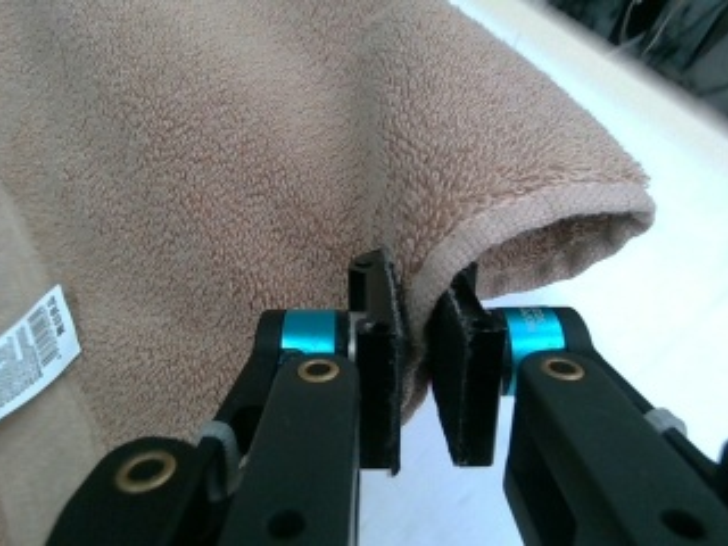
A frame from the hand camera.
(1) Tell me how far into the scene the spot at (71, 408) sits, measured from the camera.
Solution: 169mm
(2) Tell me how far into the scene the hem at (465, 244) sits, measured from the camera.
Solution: 92mm
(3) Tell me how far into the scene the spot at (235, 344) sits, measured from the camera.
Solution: 150mm
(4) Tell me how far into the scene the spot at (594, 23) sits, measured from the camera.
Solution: 1455mm
